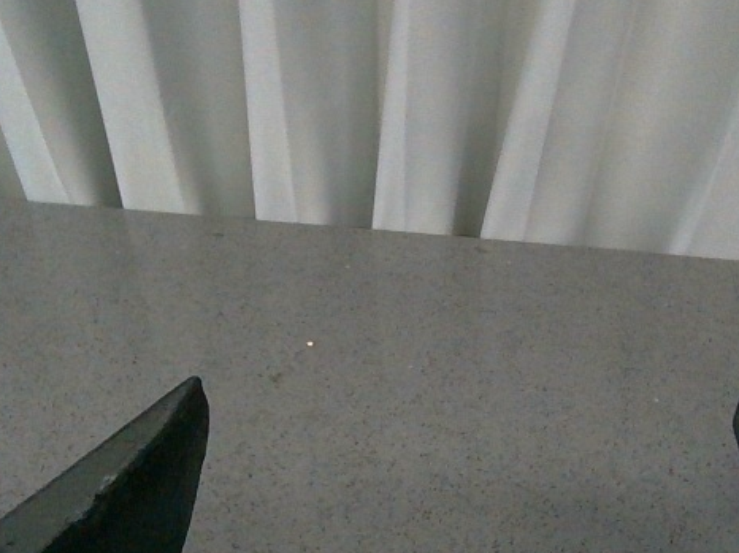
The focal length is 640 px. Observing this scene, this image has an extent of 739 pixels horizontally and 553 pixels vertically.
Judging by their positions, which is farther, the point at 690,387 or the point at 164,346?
the point at 164,346

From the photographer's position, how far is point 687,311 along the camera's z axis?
567 millimetres

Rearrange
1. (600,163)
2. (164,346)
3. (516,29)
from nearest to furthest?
(164,346), (516,29), (600,163)

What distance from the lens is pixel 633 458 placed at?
42.0 cm

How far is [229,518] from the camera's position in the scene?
387 millimetres

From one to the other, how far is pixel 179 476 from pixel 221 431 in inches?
14.70

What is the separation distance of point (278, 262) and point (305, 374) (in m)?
0.176

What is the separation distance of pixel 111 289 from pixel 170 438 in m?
0.558

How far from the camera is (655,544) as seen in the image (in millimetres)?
365

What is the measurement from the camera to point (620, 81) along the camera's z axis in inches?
22.67

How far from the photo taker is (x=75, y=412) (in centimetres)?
46.3

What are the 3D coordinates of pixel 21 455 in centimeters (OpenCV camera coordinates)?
(-22.9, 11.8, 43.1)

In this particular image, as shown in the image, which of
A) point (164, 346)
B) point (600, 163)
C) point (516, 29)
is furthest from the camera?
point (600, 163)

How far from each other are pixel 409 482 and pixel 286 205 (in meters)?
0.378

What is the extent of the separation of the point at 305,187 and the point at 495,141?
0.207 m

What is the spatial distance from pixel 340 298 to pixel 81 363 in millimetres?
219

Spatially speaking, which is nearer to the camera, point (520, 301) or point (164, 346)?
point (164, 346)

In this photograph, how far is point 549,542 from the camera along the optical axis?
36.8 cm

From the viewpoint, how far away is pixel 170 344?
1.737 feet

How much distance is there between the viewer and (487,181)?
67.4cm

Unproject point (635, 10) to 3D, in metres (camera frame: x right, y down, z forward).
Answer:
(0.233, -0.233, 0.535)

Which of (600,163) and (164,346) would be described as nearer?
(164,346)

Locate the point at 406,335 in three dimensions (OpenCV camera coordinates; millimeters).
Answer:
(32, 50, 541)
